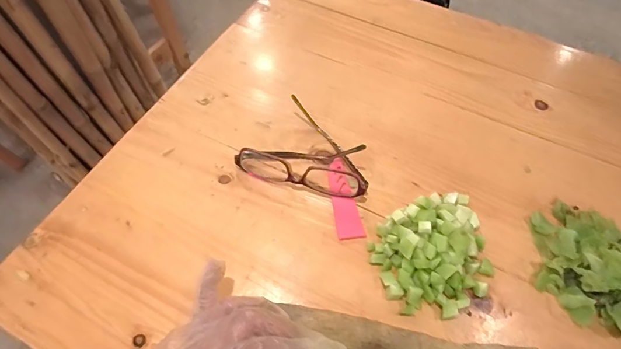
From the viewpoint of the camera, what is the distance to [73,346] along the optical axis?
28.7 cm

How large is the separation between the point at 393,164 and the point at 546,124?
0.193 meters

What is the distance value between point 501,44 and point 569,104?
113 millimetres

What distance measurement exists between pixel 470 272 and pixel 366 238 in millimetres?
97

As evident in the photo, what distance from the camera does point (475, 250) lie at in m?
0.327

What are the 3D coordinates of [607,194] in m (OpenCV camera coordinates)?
(0.311, 0.020, 0.373)

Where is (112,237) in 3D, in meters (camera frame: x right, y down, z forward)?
(-0.185, 0.059, 0.334)

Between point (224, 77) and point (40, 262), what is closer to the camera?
point (40, 262)

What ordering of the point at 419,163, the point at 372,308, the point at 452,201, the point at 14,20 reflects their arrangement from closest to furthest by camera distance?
1. the point at 372,308
2. the point at 452,201
3. the point at 419,163
4. the point at 14,20

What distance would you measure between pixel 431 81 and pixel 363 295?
273mm

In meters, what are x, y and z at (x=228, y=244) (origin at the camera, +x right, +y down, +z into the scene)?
(-0.077, 0.066, 0.335)

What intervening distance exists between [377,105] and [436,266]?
202 millimetres

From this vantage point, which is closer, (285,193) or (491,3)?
(285,193)

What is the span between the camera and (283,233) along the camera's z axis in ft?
1.121

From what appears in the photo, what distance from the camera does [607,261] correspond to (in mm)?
299

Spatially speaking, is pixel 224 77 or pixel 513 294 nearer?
pixel 513 294

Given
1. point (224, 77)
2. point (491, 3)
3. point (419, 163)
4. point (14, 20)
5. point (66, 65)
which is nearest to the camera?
point (419, 163)

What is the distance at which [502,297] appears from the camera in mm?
315

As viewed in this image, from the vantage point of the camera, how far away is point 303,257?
0.330 m

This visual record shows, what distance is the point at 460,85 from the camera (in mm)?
435

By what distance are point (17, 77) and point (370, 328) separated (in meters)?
0.857

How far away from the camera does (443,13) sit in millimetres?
492

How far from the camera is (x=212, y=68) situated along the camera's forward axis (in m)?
0.443
